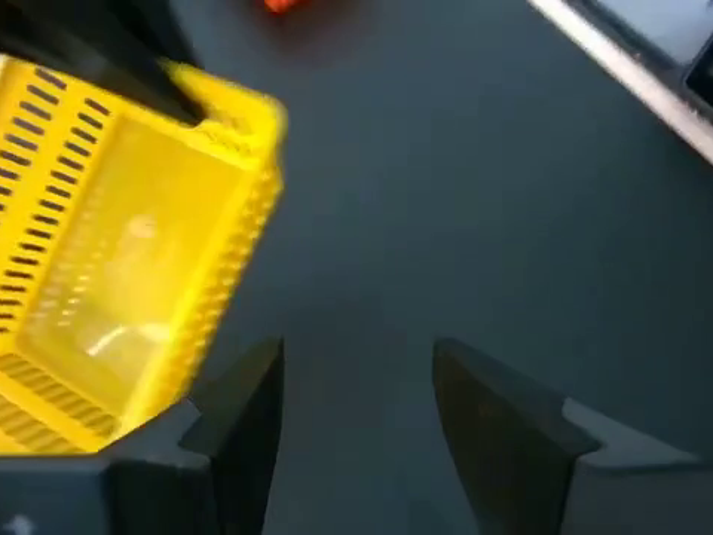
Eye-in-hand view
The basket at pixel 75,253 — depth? 0.214 m.
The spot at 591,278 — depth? 0.290 m.
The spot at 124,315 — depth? 0.213 m.
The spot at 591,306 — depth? 0.282 m.
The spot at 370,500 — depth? 0.253 m.
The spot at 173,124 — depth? 0.199 m.
